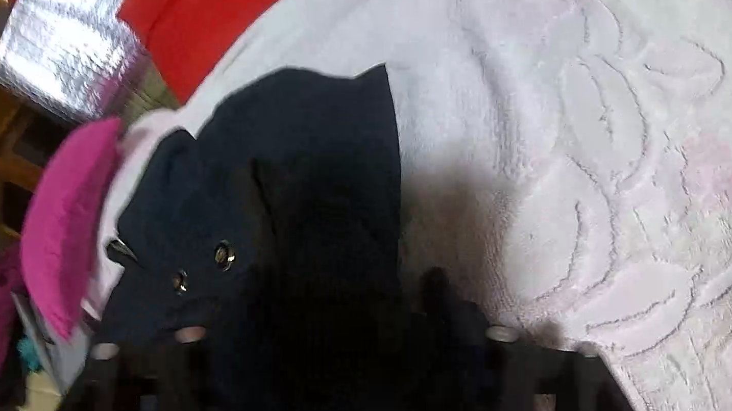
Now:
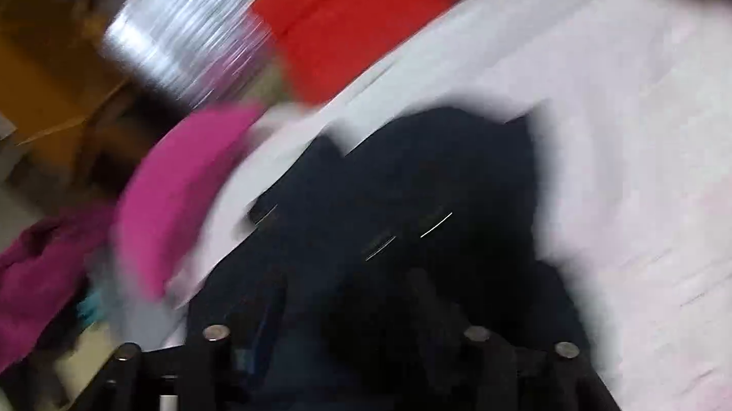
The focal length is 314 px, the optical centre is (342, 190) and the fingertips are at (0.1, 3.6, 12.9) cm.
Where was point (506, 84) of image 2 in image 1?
[363, 36]
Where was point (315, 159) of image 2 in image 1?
[168, 158]
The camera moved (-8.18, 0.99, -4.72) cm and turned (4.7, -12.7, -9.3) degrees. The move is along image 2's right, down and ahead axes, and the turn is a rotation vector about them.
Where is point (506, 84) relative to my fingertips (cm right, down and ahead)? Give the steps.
Same point in image 1: (363, 36)
Lens distortion: too large to triangulate
Depth ~ 27.4 cm
Right of the camera ~ 16.7 cm
Down from the camera ~ -10.8 cm
Offset = (right, down, depth) - fingertips = (16.7, -10.8, 27.4) - (0.1, 3.6, 12.9) = (16.6, -14.4, 14.5) cm
Between the fingers? no
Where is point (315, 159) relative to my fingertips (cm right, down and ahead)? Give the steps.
Same point in image 1: (168, 158)
Lens distortion: too large to triangulate
Depth ~ 35.5 cm
Right of the camera = (x - centre x) * depth / focal length = (315 - 342) * 35.5 / 314 = -3.1 cm
Down from the camera = (y - centre y) * depth / focal length = (159 - 190) * 35.5 / 314 = -3.5 cm
Offset = (right, down, depth) - fingertips = (-3.1, -3.5, 35.5) - (0.1, 3.6, 12.9) = (-3.2, -7.1, 22.6) cm
Between the fingers? no
